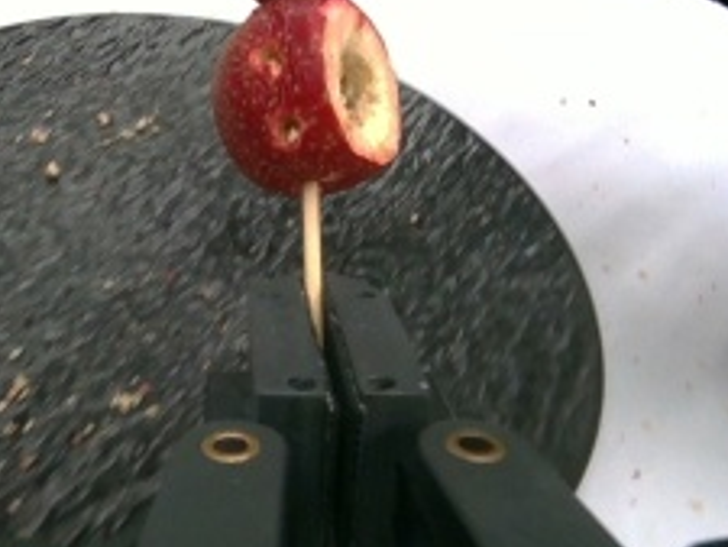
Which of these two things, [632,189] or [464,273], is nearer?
[464,273]

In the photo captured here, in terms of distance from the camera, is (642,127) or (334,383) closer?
(334,383)

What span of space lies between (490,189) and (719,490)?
10.3cm

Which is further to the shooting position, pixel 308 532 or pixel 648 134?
pixel 648 134

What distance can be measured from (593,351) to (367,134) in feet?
0.377

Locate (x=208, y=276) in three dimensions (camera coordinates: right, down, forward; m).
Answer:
(-0.042, 0.001, 0.185)

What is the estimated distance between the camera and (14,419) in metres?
0.136

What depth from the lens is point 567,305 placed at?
0.654 ft

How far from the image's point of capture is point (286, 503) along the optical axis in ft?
0.212

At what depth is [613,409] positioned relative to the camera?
0.209 meters

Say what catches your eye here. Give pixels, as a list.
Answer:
- thin wooden skewer (308, 237)

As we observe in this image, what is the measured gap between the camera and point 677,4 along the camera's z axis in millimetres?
444

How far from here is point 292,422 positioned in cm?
7.8

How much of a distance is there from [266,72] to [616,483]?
14.8 centimetres

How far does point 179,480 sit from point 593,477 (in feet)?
0.493

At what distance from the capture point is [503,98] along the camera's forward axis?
0.315 m

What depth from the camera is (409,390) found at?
0.079 meters

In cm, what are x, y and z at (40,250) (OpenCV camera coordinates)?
(-8.4, -0.6, 17.1)
